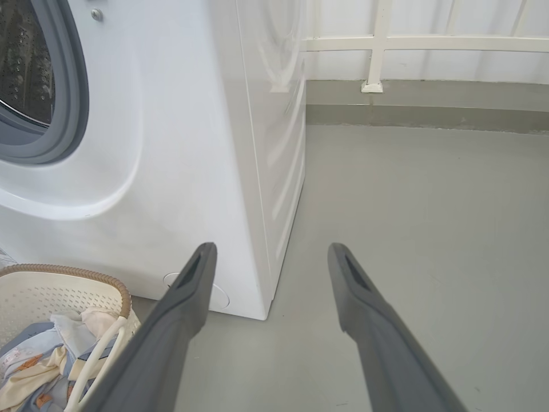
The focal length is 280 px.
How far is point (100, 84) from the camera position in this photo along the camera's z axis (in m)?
0.24

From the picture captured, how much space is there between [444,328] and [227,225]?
373 millimetres

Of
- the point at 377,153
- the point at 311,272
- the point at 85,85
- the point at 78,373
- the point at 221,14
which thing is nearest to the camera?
the point at 221,14

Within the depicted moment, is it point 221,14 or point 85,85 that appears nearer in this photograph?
point 221,14

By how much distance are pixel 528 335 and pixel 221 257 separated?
1.510 feet

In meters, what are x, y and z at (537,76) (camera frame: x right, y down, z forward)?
(0.819, -0.404, 0.885)

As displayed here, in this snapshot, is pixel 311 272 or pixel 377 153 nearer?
pixel 311 272

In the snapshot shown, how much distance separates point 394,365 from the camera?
0.204 ft

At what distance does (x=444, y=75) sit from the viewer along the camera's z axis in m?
0.95

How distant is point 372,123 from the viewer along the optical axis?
0.91 metres

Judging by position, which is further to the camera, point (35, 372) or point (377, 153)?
point (377, 153)

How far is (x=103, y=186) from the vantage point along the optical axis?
0.33 metres

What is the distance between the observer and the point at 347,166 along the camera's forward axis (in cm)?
76.6

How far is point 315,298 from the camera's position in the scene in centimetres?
49.1

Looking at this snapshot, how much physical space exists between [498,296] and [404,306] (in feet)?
0.51

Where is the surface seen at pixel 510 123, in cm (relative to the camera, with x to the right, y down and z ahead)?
(66.7, -23.4, 81.5)

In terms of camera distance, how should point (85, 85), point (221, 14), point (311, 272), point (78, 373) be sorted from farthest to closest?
point (311, 272)
point (78, 373)
point (85, 85)
point (221, 14)

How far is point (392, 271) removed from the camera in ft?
1.70

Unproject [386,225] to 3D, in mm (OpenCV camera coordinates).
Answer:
(232, 40, 603)

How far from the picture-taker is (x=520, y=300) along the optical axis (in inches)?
18.06

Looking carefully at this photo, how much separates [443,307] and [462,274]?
8.2 centimetres

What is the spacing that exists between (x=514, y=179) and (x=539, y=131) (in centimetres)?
26.9

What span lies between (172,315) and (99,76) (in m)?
0.24
